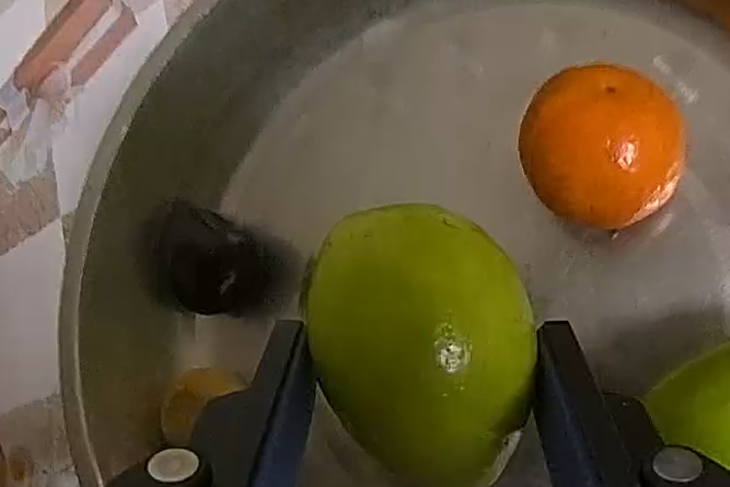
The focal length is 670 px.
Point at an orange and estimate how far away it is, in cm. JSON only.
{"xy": [601, 145], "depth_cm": 13.3}
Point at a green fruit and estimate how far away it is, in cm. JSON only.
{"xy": [420, 347], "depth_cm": 10.1}
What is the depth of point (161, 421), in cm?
17.2
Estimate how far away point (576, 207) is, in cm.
13.7
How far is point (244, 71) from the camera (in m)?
0.19
